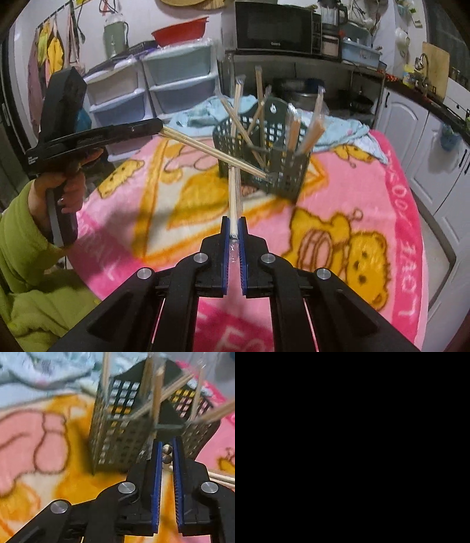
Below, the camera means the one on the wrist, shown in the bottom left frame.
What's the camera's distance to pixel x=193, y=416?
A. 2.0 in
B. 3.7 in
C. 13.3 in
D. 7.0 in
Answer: C
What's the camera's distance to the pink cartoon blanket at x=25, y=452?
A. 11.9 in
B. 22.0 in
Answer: A
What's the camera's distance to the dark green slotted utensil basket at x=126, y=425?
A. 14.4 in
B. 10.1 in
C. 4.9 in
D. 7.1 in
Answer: B
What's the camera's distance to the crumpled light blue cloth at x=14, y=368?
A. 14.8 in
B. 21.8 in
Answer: A
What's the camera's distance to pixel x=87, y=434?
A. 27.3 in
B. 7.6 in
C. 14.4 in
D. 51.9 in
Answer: C
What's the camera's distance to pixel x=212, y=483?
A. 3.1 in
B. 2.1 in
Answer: A
